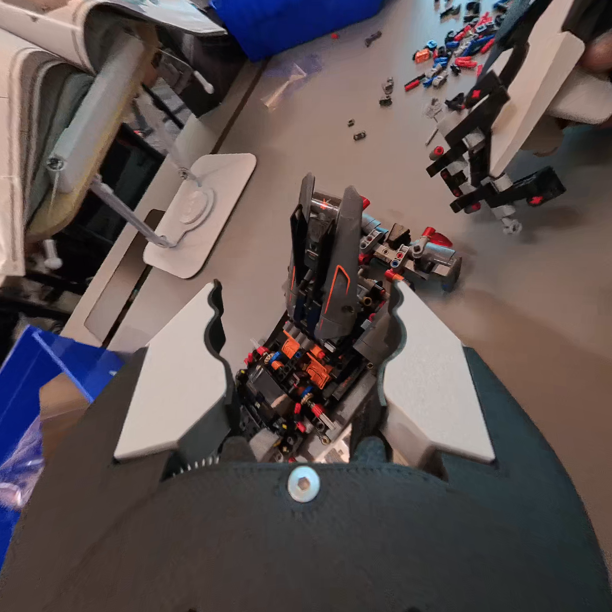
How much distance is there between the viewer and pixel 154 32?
320 mm

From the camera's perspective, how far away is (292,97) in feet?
1.381

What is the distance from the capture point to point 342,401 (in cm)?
22.5

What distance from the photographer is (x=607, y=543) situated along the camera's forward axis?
142mm

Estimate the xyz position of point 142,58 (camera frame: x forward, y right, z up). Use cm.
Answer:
(30.6, -19.5, 29.5)

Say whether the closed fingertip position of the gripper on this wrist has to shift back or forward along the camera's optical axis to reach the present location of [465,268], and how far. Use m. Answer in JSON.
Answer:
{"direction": "forward", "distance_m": 0.068}

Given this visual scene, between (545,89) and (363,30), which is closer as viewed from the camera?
(545,89)

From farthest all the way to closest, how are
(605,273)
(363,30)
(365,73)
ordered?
(363,30), (365,73), (605,273)

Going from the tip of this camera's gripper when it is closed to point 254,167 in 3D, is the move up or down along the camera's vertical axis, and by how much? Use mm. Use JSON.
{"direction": "up", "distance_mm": 199}

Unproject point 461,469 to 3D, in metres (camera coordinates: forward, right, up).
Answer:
(0.055, 0.033, -0.035)

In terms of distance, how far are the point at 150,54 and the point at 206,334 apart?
42.2 centimetres

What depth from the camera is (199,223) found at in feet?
1.332

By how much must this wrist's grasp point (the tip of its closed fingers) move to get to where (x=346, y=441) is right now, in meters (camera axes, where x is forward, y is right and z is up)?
(0.064, 0.034, -0.129)

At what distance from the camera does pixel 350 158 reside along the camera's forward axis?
319 millimetres

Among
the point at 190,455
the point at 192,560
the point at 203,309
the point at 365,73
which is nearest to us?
the point at 192,560

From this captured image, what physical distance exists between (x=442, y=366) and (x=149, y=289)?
0.456 metres

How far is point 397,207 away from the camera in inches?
10.56

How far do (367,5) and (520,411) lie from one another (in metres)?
0.568

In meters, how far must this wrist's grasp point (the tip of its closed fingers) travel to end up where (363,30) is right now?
0.480

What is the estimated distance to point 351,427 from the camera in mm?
218

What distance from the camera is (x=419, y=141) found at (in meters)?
0.282

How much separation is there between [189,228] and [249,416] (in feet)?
1.057

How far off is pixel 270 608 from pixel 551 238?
27.2cm

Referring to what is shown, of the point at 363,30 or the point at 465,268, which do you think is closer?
the point at 465,268

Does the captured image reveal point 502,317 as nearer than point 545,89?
No

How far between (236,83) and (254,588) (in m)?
0.714

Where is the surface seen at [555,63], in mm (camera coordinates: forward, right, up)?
(130, 126, 123)
